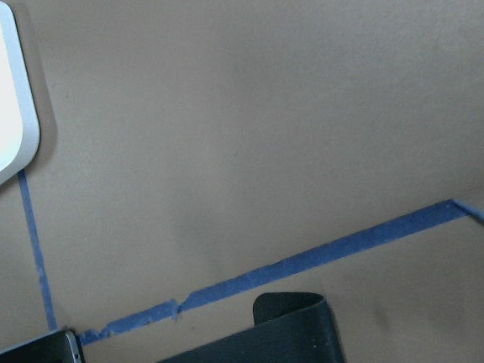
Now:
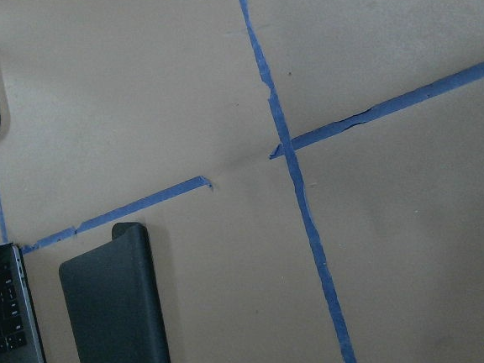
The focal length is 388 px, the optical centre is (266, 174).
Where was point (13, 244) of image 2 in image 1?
[66, 331]
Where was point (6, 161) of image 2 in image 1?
[51, 197]
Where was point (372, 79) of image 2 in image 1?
out of view
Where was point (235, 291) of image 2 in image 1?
out of view
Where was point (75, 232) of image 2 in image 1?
[177, 309]
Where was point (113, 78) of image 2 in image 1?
[241, 45]
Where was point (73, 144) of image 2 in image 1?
[168, 161]
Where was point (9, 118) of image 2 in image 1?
[55, 128]
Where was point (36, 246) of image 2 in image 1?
[106, 333]
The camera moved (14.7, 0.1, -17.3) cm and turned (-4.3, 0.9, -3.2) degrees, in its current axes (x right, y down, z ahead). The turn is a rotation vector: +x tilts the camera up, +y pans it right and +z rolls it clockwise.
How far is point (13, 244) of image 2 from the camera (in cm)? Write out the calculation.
Match in image 1: (66, 331)
Lens distortion: small
With the camera's turn undone = (66, 331) rotated by (4.3, -0.9, 3.2) degrees = (56, 288)
Shift in y = 288 - 244 = 44 px
Pixels from centre = 288 - 174 = 114 px
Depth = (focal length · move down - pixels from centre · move ahead) / shift = (388 · 0.1 - 114 · (-17.3)) / 44 = (38.8 - (-1972.2)) / 44 = 2011 / 44 = 45.7 cm
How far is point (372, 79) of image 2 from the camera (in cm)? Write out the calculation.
Match in image 1: out of view, so can't triangulate
Estimated depth ≈ 29.7 cm
